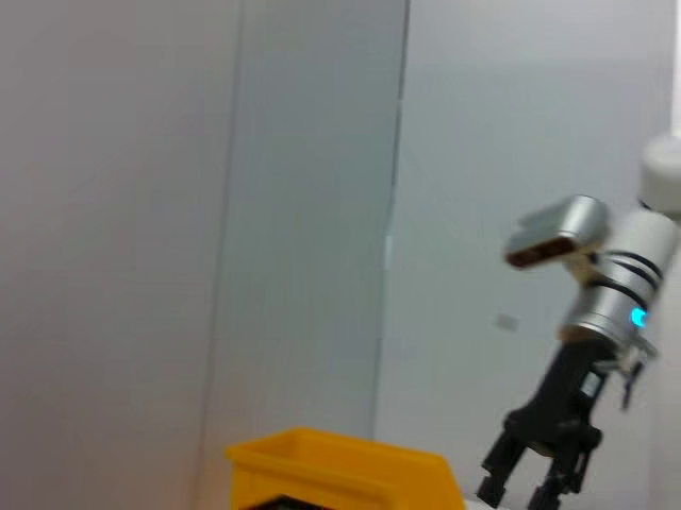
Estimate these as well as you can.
Operator: Kindly provide the distance between the surface at x=295, y=396 and the surface at x=374, y=62. Tell me briefly.
Robot: I'd say 509mm.
Operator: How far is it from the surface at x=628, y=28 over to the surface at x=455, y=268? Tell me briefly.
Robot: Estimated: 417mm.
Operator: please estimate depth for the surface at x=363, y=345
Tell me briefly.
Robot: Roughly 998mm.
Operator: Answer this for the image: the surface at x=70, y=115 closer to the camera than the surface at x=657, y=53?
Robot: Yes
